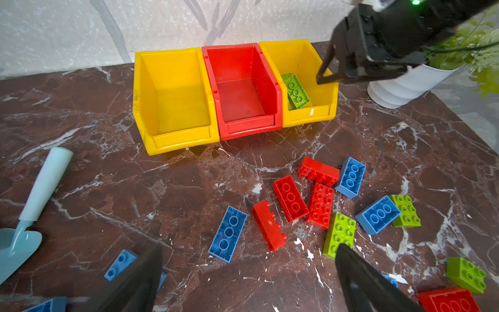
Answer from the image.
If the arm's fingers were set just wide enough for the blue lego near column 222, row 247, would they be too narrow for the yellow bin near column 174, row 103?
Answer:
Yes
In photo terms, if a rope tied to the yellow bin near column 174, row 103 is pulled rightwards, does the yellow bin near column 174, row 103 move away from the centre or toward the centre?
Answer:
Toward the centre
